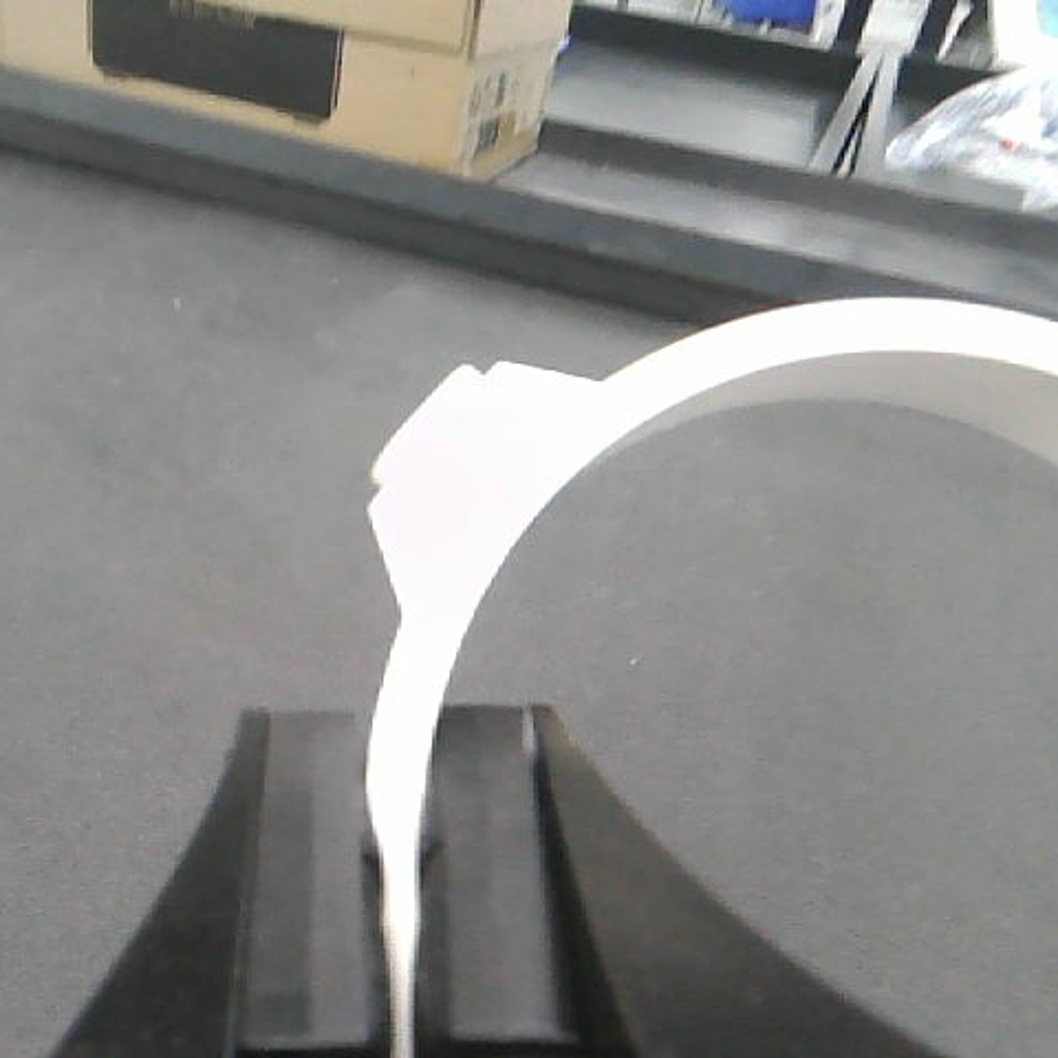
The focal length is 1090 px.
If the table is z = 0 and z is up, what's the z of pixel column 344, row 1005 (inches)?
Its height is 13.2 inches.
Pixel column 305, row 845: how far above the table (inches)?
It's 13.1 inches up.
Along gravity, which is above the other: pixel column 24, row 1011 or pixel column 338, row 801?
It's pixel column 338, row 801.
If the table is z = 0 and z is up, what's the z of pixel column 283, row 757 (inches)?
Its height is 13.0 inches.
